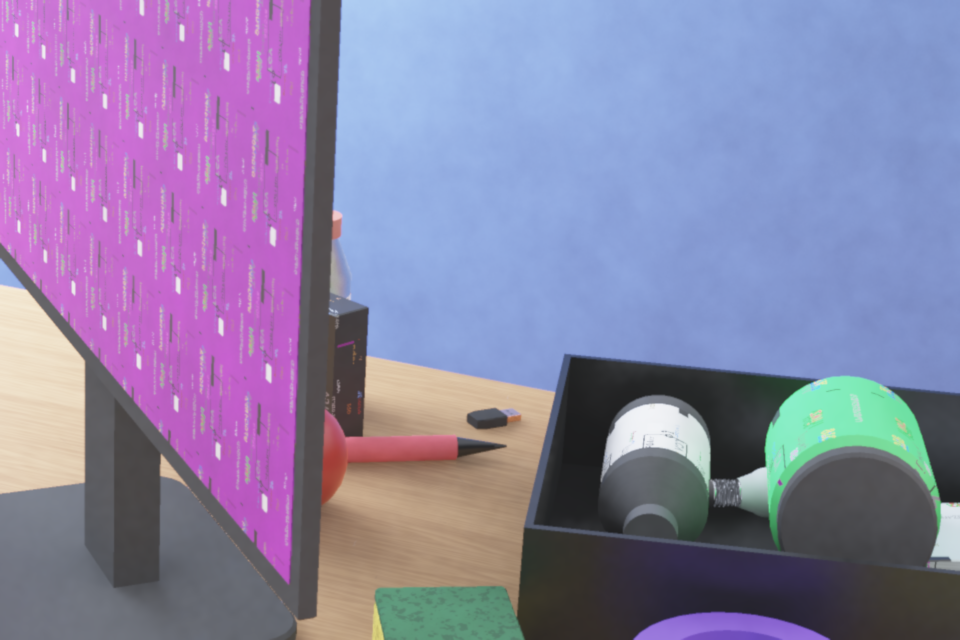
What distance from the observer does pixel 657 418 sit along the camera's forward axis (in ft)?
3.916

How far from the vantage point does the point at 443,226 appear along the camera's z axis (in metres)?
1.769

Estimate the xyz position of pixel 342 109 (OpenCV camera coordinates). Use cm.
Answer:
(-12.0, -18.4, 177.1)

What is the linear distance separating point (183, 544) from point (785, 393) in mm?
383

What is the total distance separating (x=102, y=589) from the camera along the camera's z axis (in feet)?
3.493

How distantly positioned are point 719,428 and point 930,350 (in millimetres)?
445

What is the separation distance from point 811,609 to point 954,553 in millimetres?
145

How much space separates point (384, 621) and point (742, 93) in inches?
30.35

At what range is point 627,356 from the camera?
174.3 centimetres

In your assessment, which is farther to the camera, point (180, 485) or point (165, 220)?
point (180, 485)

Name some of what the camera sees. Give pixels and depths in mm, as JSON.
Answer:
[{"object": "plug", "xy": [492, 418], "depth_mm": 1333}, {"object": "bottle", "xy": [656, 471], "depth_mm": 1133}]

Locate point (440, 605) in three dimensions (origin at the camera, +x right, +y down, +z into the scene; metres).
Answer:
(-0.020, 0.143, 1.014)

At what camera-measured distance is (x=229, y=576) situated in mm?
1088

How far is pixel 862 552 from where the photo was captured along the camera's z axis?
1050 mm

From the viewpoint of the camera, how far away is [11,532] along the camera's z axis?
1.122 meters

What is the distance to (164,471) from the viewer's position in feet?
4.059

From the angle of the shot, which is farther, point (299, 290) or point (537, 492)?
point (537, 492)

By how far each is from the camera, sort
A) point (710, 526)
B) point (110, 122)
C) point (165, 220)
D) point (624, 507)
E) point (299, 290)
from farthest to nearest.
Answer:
point (710, 526) > point (624, 507) > point (110, 122) > point (165, 220) > point (299, 290)
